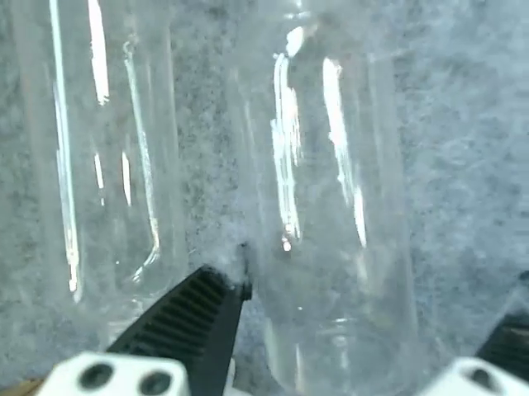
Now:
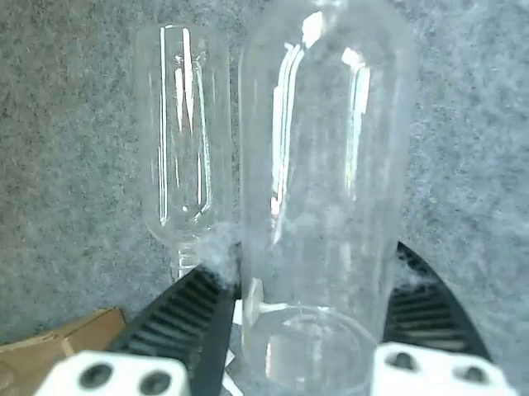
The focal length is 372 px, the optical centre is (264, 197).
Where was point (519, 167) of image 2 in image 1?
out of view
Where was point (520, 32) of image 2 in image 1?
out of view
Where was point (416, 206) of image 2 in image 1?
[452, 261]
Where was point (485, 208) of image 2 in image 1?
out of view
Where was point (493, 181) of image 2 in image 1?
out of view
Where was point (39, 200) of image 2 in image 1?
out of view
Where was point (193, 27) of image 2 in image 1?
out of view
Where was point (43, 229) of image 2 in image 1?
out of view
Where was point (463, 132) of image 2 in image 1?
[527, 155]
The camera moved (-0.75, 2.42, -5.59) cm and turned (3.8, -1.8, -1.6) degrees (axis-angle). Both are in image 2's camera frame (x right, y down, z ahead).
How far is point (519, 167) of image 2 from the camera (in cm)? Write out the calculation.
Same point in image 1: out of view, so can't triangulate
Depth by eye ≈ 15.2 cm
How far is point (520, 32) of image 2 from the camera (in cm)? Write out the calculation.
Same point in image 1: out of view, so can't triangulate
Depth by eye ≈ 14.6 cm
